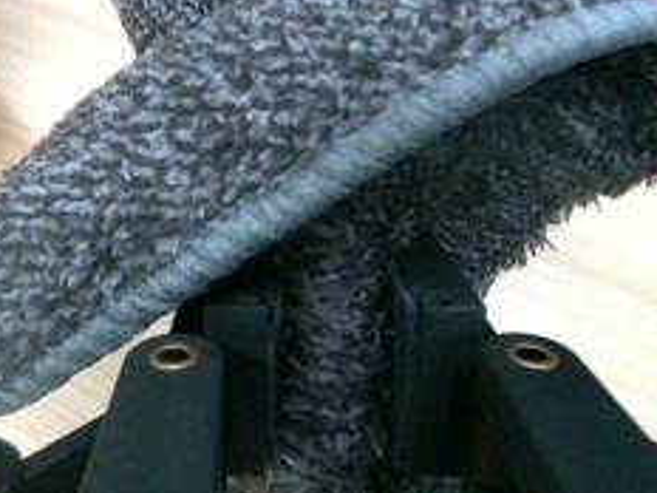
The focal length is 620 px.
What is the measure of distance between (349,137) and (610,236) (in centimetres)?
20.7

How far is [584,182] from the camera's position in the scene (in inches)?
3.91

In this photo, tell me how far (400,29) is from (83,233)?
0.145ft

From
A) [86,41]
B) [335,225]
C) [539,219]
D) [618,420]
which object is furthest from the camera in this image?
[86,41]

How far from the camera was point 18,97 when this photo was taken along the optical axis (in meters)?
0.230

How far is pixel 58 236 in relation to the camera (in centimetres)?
7.2

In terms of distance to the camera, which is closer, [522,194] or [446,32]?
[446,32]

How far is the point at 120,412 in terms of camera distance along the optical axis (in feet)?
0.194

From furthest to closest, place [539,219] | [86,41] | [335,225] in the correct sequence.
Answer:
[86,41], [539,219], [335,225]

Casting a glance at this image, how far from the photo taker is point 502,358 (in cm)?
7.2

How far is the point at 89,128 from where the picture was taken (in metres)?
0.073

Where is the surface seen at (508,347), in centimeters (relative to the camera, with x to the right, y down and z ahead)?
(2.1, 1.2, 7.4)

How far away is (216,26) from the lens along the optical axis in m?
0.073

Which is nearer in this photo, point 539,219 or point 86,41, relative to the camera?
point 539,219

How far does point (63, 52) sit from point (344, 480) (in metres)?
0.220

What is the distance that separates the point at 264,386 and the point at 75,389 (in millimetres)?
141

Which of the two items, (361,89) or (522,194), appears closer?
(361,89)

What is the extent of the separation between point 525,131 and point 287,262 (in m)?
0.041

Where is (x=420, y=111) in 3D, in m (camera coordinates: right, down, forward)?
(0.010, -0.015, 0.068)

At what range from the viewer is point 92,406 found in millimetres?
193

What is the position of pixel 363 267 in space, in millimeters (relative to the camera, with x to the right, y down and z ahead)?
(5, 3, 87)

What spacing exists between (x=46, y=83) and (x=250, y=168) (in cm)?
20.3

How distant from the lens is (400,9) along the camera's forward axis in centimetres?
7.0
